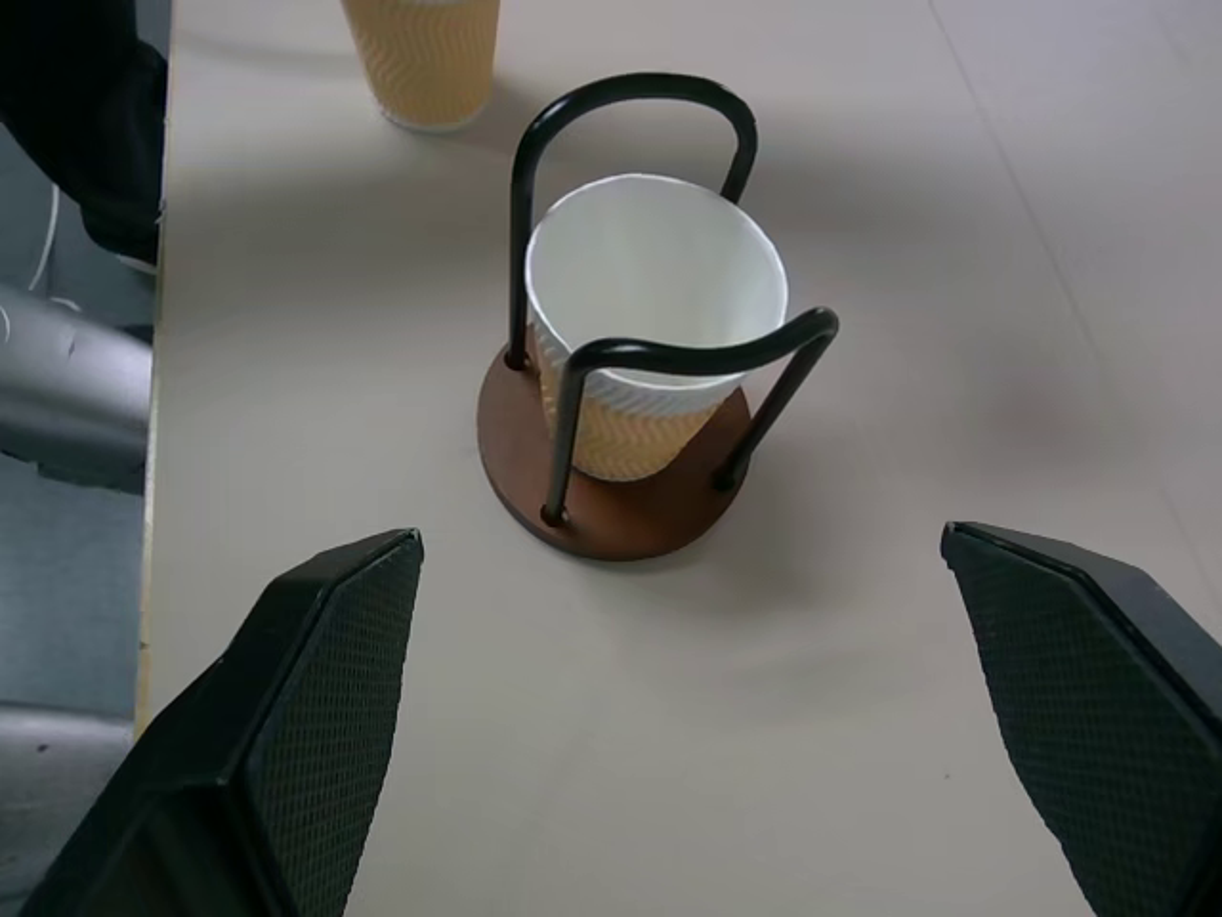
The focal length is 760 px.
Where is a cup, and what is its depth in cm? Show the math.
Pixel: (426, 52)
Edge pixels: (363, 65), (491, 65)
Size in the image = 491 - 363 = 128 px
Physical size ≈ 5.3 cm
Distance = focal length × physical size / size in the image = 760 × 5.3 / 128 = 31.5 cm
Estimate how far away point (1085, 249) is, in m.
0.37
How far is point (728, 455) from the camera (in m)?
0.29
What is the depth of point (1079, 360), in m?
0.35
